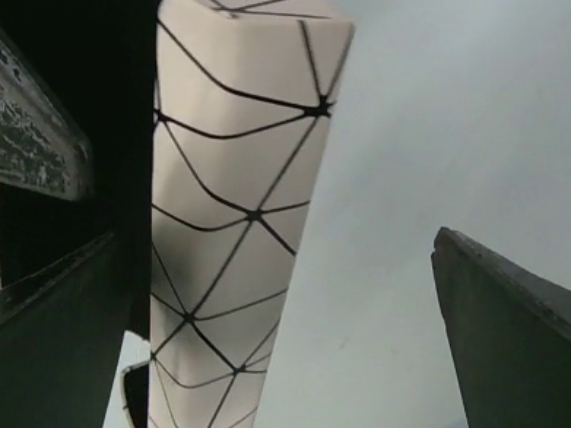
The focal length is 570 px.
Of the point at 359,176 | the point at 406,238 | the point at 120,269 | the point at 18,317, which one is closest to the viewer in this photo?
the point at 18,317

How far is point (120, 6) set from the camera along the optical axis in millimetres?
128

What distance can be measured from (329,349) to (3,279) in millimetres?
325

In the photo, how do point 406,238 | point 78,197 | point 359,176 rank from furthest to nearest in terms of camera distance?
1. point 359,176
2. point 406,238
3. point 78,197

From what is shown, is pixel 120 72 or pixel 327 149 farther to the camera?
pixel 327 149

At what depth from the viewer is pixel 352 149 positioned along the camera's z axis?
504mm

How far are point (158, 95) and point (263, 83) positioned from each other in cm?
2.3

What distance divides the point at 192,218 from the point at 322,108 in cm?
3.4

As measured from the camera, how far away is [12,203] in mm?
137

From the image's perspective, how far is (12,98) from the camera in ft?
0.338

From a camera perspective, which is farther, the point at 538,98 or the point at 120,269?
the point at 538,98

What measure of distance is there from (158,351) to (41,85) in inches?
2.71

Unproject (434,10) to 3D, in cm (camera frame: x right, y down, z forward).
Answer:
(14.0, -19.3, 52.7)

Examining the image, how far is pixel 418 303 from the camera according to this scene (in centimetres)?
43.0

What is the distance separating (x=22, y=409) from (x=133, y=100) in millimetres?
71

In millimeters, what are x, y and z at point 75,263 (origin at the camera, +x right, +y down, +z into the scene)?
(-43, 10, 118)

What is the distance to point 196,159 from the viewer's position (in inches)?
4.19

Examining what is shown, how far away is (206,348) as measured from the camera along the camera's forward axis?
5.32 inches

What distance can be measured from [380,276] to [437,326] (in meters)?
0.057

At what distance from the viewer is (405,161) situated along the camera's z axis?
47.9 cm

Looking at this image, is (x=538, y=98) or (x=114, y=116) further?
(x=538, y=98)

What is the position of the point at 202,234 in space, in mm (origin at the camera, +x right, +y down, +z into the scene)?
(-17, 4, 117)

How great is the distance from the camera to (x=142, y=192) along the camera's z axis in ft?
0.457
